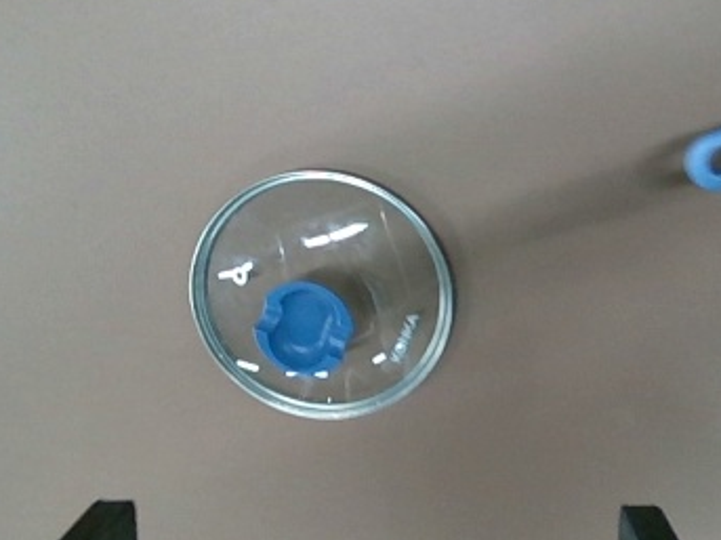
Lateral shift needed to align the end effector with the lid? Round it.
left by 2in
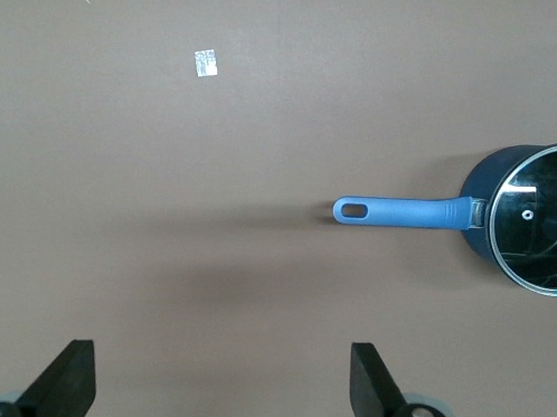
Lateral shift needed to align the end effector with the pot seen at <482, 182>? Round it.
right by 11in
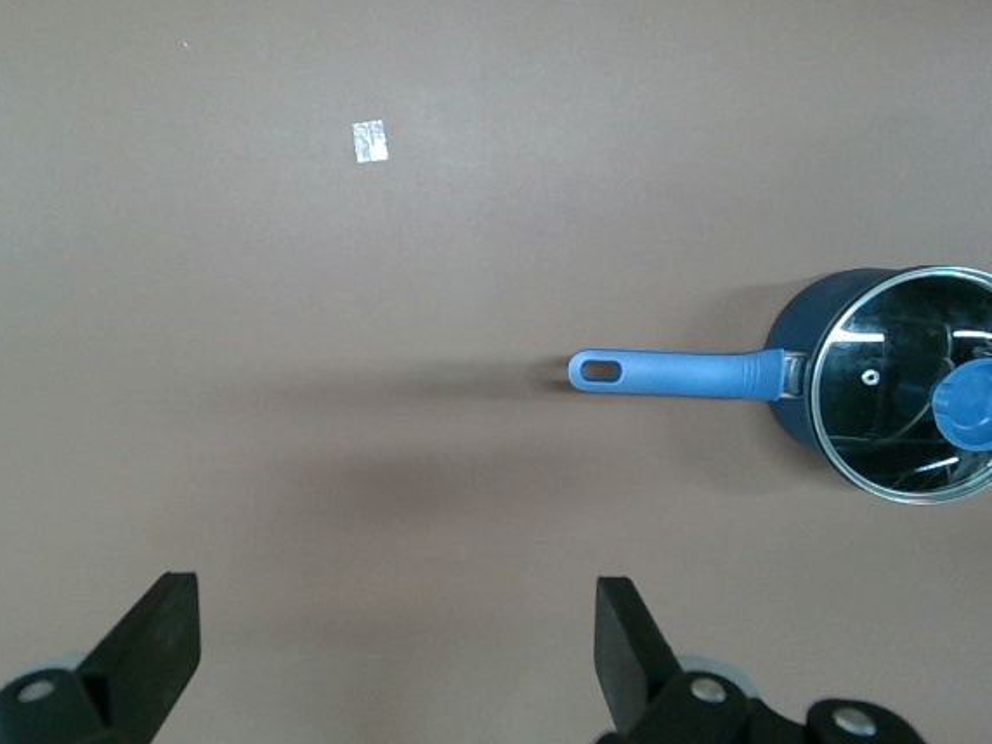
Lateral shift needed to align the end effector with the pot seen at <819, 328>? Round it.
right by 11in
